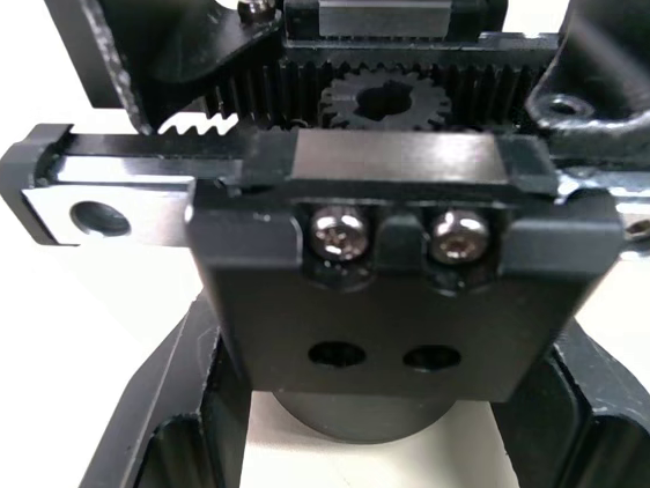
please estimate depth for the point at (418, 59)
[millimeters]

61

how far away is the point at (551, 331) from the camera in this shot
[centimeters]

4.9

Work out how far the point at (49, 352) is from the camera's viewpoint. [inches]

4.1

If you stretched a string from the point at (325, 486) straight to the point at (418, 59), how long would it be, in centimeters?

7.6

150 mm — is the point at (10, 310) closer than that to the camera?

Yes.

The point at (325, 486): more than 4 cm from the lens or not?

Yes.

